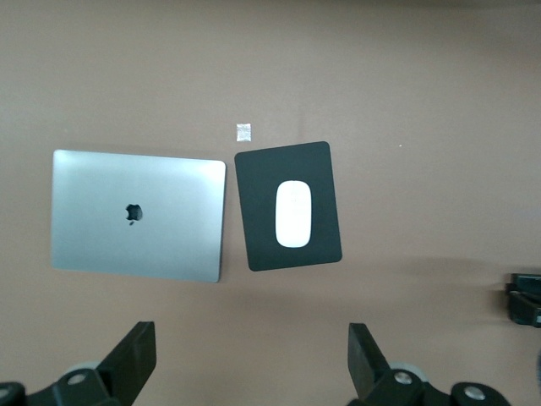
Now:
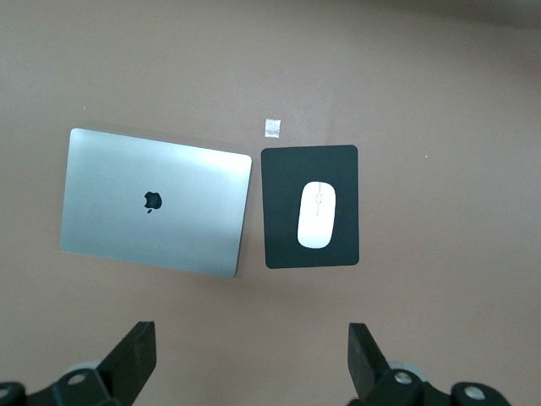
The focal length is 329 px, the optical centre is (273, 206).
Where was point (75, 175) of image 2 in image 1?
[60, 194]
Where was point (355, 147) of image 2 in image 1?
[327, 143]
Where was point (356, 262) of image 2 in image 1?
[339, 259]
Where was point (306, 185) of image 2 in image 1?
[280, 185]
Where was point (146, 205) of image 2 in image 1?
[128, 218]
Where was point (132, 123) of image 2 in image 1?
[110, 141]
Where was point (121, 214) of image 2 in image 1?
[105, 228]
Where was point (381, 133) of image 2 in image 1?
[352, 126]
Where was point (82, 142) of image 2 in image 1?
[64, 162]
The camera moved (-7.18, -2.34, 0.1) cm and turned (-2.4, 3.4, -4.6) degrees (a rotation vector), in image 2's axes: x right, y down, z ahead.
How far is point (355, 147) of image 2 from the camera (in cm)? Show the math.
In image 1: (327, 143)
Lens distortion: small
With the camera's turn undone = (327, 143) rotated by (2.4, -3.4, 4.6) degrees = (313, 133)
Disparity in x = 313 - 355 = -42 px
Pixels from centre = 313 - 273 = 40 px
Depth = (focal length · move right - pixels from centre · move ahead) / disparity = (329 · (-7.18) - 40 · 0.1) / (-42) = (-2362.22 - 4) / (-42) = -2366.22 / (-42) = 56.3 cm
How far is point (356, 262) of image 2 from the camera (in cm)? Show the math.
In image 1: (339, 259)
Lens distortion: small
With the camera's turn undone = (339, 259) rotated by (2.4, -3.4, 4.6) degrees = (315, 249)
Disparity in x = 315 - 356 = -41 px
Pixels from centre = 315 - 273 = 42 px
Depth = (focal length · move right - pixels from centre · move ahead) / disparity = (329 · (-7.18) - 42 · 0.1) / (-41) = (-2362.22 - 4.2) / (-41) = -2366.42 / (-41) = 57.7 cm
